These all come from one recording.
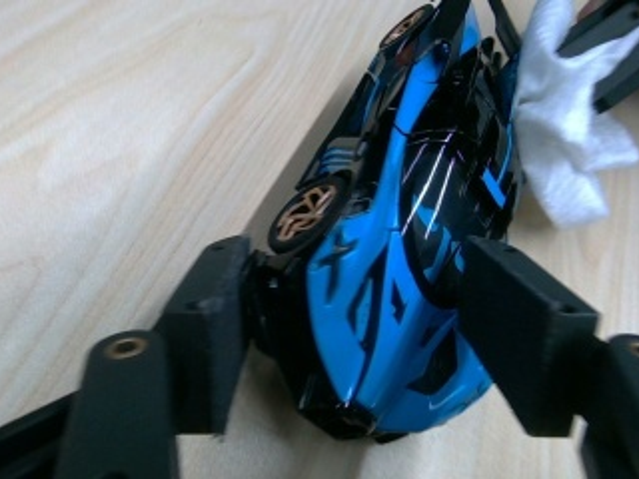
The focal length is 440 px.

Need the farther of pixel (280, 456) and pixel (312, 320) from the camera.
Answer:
Pixel (280, 456)
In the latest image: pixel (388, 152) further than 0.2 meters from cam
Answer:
No
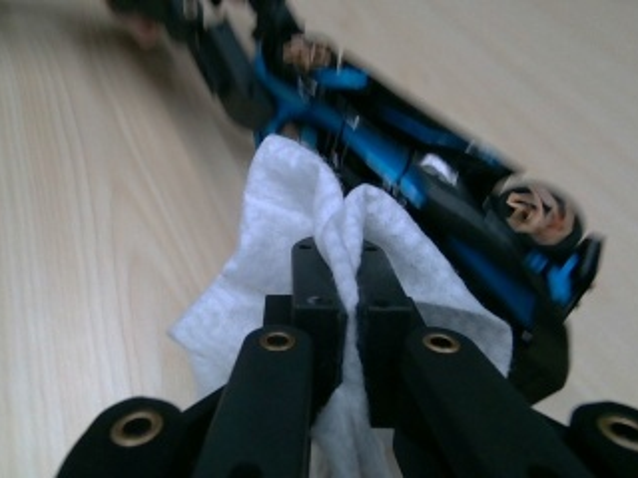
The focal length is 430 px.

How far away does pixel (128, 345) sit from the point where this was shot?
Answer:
0.144 meters
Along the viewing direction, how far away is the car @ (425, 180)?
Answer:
0.102 meters
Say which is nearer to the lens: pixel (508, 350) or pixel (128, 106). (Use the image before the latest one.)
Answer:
Pixel (508, 350)
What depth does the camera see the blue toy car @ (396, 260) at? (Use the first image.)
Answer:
0.085 meters
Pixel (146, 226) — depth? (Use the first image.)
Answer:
0.126 meters
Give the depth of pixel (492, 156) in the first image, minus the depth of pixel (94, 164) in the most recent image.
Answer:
-0.084 meters
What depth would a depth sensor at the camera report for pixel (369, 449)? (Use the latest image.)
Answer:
0.076 meters
